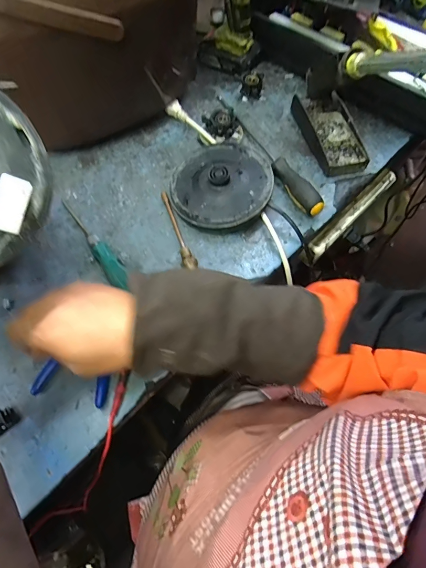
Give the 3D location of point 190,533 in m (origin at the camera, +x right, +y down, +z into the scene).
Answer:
(-0.019, 0.216, 0.307)

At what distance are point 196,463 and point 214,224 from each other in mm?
290

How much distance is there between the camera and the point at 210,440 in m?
0.39

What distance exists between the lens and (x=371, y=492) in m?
0.19

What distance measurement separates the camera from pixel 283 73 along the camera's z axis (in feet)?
2.23

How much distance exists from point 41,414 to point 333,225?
463 mm

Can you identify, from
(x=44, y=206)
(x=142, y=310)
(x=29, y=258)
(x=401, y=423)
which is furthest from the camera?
(x=29, y=258)

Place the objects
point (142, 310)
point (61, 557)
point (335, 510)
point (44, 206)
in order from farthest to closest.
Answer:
point (61, 557)
point (142, 310)
point (44, 206)
point (335, 510)

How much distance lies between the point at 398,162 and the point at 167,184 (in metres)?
1.06

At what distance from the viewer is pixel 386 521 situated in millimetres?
173

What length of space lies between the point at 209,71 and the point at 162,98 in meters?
0.15

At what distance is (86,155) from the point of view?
0.57m

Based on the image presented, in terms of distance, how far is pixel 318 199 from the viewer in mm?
492

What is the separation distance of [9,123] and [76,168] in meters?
0.31

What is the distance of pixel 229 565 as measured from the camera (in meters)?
0.22

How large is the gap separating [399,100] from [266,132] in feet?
0.73

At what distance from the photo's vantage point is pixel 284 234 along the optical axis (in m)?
0.51

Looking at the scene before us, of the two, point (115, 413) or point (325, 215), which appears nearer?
point (115, 413)

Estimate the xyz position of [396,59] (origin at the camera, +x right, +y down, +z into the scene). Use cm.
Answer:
(21.1, -25.9, 40.7)

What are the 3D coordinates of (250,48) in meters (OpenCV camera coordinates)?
(0.069, -0.434, 0.653)

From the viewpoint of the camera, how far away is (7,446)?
1.211 ft

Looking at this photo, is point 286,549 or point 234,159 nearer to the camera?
point 286,549

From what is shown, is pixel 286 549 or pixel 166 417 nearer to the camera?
pixel 286 549
